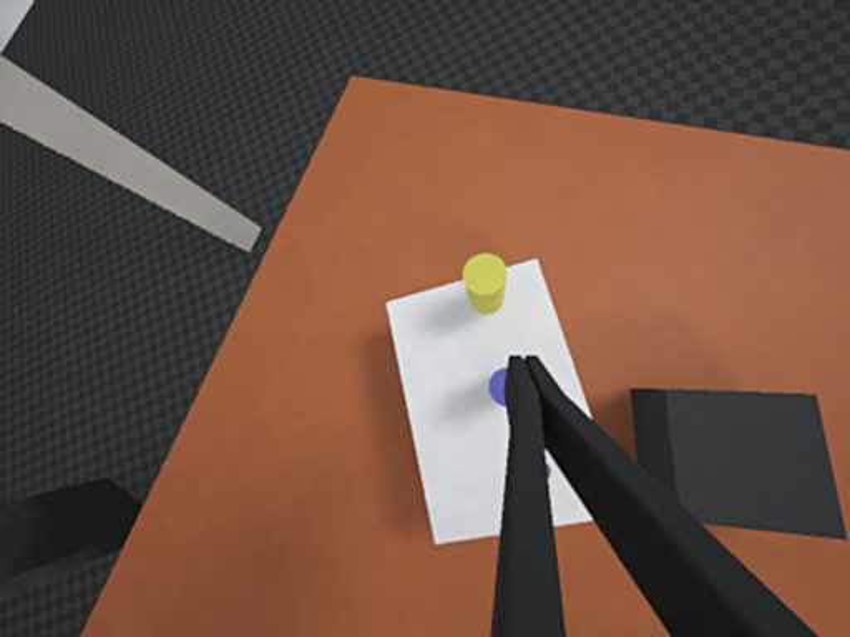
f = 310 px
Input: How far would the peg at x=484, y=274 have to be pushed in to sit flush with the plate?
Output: about 0.050m
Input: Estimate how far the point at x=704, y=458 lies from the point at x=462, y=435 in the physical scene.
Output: about 0.138m
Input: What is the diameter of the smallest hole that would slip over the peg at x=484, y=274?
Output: about 0.023m
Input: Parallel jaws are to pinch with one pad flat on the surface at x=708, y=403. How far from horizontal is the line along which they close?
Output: about 90°
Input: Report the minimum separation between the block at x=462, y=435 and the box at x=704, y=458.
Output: about 0.031m
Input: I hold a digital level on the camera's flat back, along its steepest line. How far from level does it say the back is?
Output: about 17°
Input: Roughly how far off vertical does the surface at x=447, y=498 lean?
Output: about 90°
